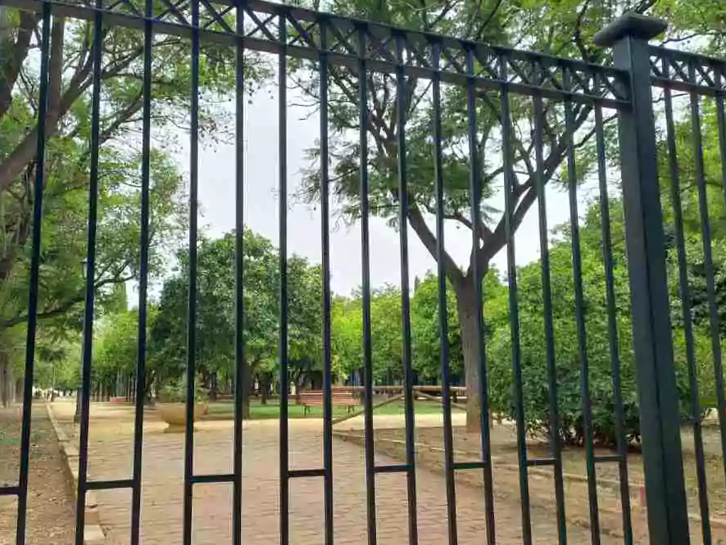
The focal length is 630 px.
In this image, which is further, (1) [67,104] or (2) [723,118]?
(1) [67,104]

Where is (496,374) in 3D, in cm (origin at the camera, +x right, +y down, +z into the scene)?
(211, 162, 1005)

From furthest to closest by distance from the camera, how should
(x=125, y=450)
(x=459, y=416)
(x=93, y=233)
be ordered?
(x=459, y=416) > (x=125, y=450) > (x=93, y=233)

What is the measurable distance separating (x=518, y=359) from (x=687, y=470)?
22.4ft

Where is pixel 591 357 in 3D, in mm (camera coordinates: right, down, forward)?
(3438, 1297, 9666)

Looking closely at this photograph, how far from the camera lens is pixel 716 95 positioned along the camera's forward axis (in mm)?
3356

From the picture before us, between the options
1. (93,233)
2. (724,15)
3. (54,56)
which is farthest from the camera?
(54,56)

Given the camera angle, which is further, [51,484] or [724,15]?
[51,484]

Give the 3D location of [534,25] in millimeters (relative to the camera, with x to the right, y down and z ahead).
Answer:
(3015, -4352, 11423)

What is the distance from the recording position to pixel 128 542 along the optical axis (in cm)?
596

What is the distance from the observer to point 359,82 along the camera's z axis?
2846 millimetres

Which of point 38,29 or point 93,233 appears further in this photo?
point 38,29

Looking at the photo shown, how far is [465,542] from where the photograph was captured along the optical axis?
241 inches

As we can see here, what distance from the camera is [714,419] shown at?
47.0 feet

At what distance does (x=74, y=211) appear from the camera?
45.6ft

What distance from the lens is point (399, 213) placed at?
8.27ft

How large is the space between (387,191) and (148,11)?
33.4ft

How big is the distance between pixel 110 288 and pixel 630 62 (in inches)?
695

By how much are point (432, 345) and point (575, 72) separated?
22916 mm

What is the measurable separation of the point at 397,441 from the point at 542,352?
2.99 m

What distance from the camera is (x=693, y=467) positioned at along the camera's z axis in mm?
8218

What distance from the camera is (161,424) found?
65.9 feet

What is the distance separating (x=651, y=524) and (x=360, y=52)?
2.44 metres
